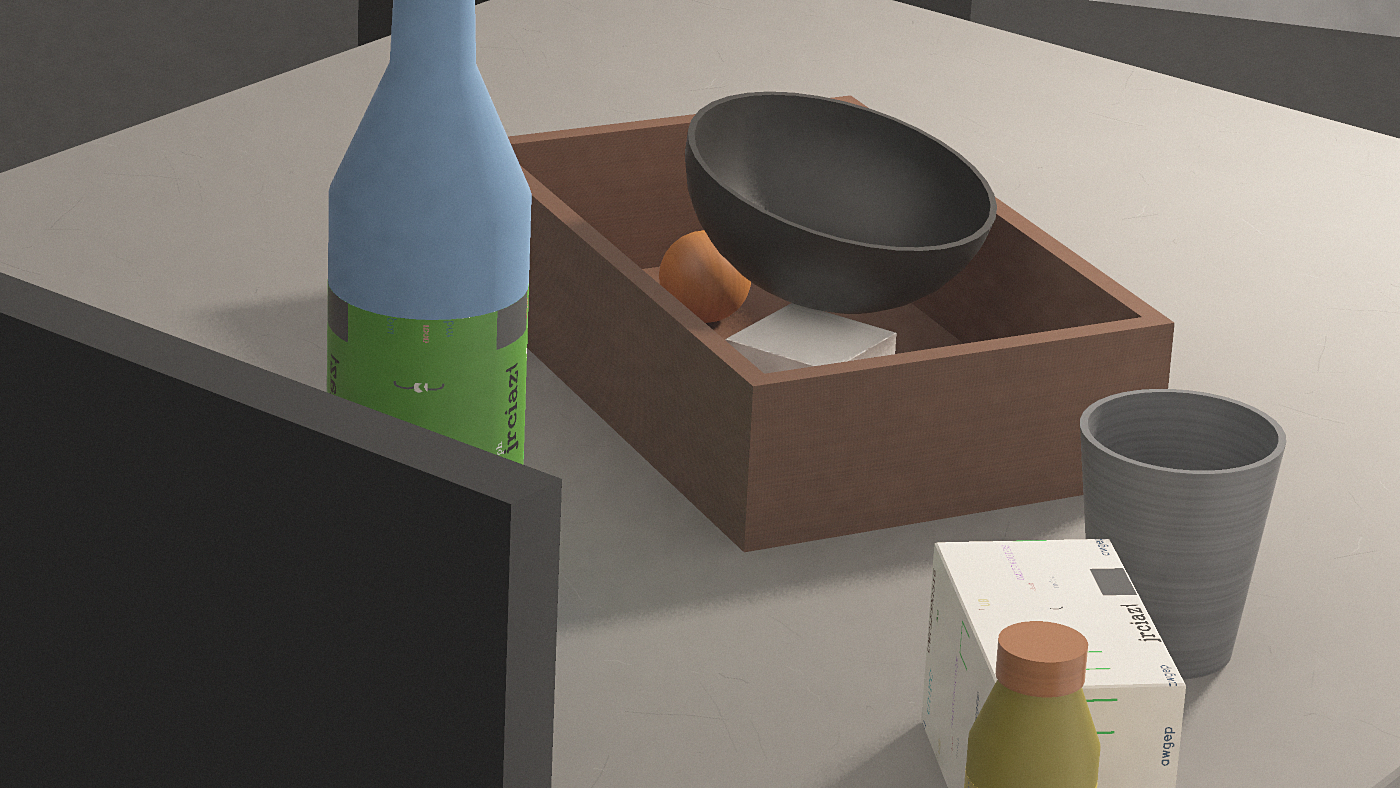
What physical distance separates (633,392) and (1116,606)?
34.5cm

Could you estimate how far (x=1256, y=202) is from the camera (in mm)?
2104

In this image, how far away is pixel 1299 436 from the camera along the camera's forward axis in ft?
6.028

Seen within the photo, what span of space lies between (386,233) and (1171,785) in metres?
0.349

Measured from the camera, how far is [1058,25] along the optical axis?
472.6 cm

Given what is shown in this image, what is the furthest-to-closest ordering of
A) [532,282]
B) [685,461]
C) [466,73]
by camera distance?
[532,282], [685,461], [466,73]

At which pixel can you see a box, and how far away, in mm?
[1077, 598], 1506 mm

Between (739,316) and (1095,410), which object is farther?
(739,316)

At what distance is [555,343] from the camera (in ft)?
6.096

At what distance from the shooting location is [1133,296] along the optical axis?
178.1 cm

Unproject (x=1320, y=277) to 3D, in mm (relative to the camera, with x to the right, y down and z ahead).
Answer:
(303, -57, 2013)

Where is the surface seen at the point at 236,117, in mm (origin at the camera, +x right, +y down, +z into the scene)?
(-242, -144, 2151)

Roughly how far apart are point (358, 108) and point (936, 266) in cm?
50.2

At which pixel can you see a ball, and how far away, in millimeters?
(702, 278), 1893 millimeters

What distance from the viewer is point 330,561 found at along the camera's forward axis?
3.491 feet

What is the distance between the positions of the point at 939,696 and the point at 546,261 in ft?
1.285

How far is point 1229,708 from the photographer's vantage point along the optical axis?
159.7 cm

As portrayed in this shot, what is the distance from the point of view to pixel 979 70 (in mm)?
2272

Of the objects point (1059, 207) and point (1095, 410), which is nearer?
point (1095, 410)
